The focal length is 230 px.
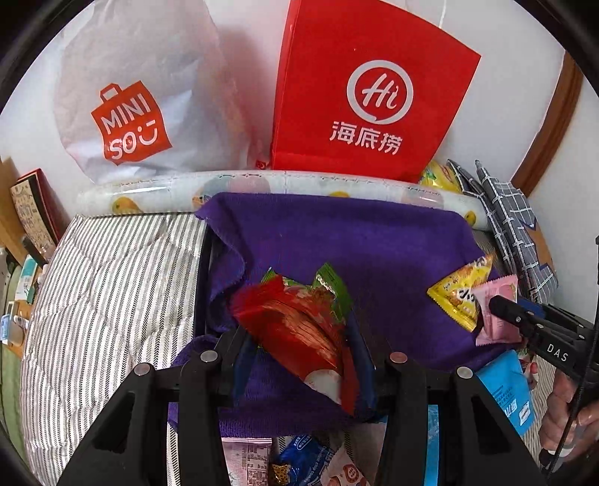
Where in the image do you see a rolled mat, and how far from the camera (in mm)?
(262,185), 226 mm

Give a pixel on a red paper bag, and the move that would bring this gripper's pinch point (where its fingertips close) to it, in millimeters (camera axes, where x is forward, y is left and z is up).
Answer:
(367, 94), offset (79, -73, 219)

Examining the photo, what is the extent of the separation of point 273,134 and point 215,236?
0.521 ft

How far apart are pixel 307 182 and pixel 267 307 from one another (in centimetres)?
18.1

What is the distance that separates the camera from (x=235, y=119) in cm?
22.8

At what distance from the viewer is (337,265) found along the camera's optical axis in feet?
0.743

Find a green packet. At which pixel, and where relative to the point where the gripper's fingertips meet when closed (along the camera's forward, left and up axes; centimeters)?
[333, 288], offset (1.1, -1.9, 1.4)

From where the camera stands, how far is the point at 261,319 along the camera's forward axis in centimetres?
8.7

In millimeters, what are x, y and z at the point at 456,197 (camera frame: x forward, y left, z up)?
(303, -244, 91)

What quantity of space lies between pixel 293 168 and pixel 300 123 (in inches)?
2.43

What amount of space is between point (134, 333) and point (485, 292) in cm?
32.9

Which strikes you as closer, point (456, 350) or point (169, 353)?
point (169, 353)

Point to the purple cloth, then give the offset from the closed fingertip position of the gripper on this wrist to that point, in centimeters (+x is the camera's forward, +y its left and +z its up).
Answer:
[337, 243], offset (11.3, -3.6, 4.7)

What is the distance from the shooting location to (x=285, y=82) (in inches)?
7.68

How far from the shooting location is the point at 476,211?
313 mm

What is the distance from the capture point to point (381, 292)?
0.705 ft

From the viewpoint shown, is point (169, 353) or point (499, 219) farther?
point (499, 219)

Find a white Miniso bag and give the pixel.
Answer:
[139,94]

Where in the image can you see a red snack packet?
(296,333)

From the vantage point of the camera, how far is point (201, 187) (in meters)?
0.212

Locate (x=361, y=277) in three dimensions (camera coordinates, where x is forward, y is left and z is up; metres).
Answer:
(0.222, -0.057, -0.022)

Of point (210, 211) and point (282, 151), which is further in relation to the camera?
point (282, 151)

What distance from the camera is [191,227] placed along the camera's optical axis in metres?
0.229
